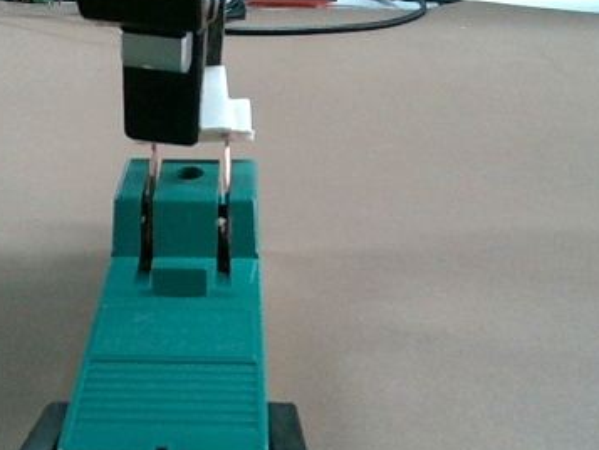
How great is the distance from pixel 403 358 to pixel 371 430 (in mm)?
31

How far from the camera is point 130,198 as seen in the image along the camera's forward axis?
17.7 centimetres

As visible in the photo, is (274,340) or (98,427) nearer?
(98,427)

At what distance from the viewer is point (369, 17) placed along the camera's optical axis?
0.561 metres

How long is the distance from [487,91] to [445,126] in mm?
72

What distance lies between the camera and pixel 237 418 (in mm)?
135

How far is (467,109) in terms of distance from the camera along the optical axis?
38.3 cm

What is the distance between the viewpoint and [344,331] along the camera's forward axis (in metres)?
0.208

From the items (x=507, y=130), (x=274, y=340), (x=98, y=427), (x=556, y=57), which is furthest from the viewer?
(x=556, y=57)

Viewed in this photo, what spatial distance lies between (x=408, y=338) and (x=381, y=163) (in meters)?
0.126

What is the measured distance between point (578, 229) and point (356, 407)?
140mm

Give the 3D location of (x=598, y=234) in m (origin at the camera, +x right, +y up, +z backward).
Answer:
(0.116, -0.004, -0.269)

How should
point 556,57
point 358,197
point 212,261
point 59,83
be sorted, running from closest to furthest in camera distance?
1. point 212,261
2. point 358,197
3. point 59,83
4. point 556,57

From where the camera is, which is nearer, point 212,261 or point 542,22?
point 212,261

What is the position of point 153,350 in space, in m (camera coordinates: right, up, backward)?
(-0.034, -0.029, -0.150)

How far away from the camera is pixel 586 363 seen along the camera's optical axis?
0.203m

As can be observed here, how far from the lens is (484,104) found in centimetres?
39.3

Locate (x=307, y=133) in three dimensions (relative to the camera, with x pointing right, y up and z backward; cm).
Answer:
(0.4, 4.8, -34.5)

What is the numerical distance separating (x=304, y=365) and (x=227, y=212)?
2.01 inches

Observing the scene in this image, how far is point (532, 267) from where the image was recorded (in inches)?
9.69

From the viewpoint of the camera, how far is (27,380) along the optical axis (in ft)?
0.589

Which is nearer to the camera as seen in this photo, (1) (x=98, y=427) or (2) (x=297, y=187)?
(1) (x=98, y=427)
